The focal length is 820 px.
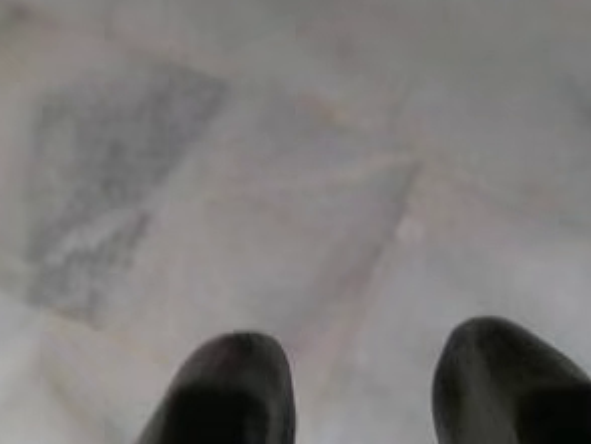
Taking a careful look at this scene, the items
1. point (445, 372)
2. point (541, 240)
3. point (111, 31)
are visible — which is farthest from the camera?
point (111, 31)

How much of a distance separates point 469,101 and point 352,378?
0.833ft

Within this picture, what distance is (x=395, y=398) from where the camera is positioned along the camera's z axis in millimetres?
668

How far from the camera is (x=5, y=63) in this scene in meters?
0.809

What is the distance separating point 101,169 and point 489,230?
35.4cm

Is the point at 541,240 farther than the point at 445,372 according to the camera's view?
Yes

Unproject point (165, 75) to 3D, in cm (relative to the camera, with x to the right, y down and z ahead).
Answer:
(-11.9, -13.2, 75.7)

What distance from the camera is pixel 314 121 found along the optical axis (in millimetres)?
716

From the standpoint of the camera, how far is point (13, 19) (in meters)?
0.818

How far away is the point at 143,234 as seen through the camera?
735 mm

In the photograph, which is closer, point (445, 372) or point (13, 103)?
point (445, 372)

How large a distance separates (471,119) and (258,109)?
0.185 m

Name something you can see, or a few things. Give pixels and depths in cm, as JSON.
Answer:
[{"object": "pale floor tiles", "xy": [260, 179], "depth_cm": 71.9}]

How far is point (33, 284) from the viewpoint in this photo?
0.754 metres

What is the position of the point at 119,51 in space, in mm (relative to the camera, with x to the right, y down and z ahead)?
(-165, -158, 776)

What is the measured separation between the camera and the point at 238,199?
72.0cm

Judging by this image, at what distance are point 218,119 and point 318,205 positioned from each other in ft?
0.400

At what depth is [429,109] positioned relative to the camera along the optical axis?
69.7cm
